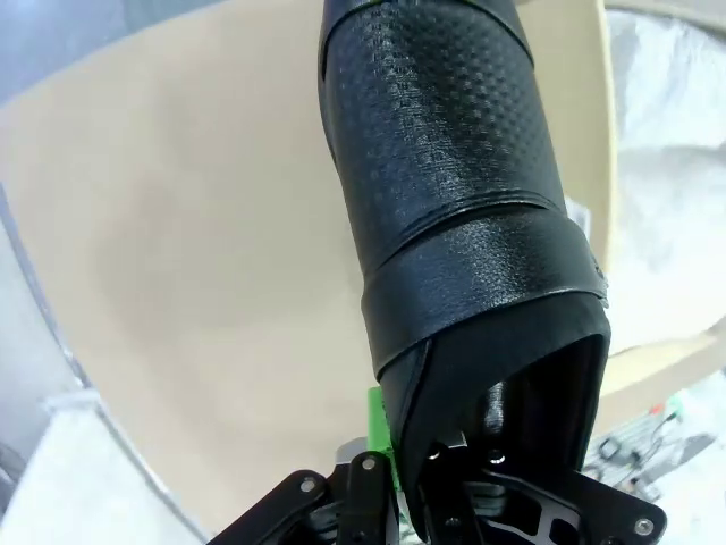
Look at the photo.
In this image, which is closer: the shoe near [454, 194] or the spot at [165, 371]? the shoe near [454, 194]
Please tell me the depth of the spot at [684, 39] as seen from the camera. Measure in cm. ~21.6 cm
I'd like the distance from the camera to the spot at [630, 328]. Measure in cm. ~40.4 cm
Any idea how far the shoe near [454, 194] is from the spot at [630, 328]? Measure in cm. ~42.5 cm
